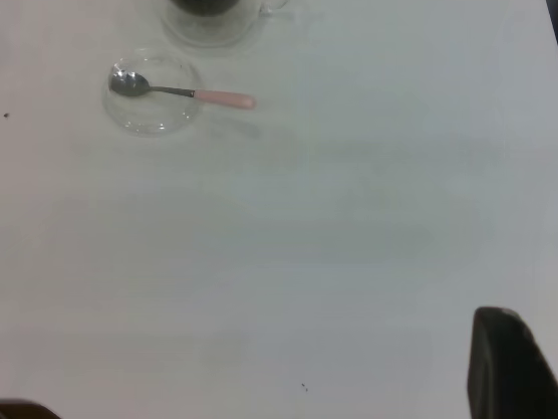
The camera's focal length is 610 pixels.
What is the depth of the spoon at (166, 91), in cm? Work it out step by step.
Actual span ~ 12.9 cm
Edges: (111, 80), (251, 108)
Apparent span = sqrt((251 - 111)**2 + (108 - 80)**2) = 143 px
Depth = focal length * actual span / apparent span = 610 * 12.9 / 143 = 55.0 cm
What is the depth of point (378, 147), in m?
0.533
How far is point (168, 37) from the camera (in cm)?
58.2
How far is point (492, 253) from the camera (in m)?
0.489
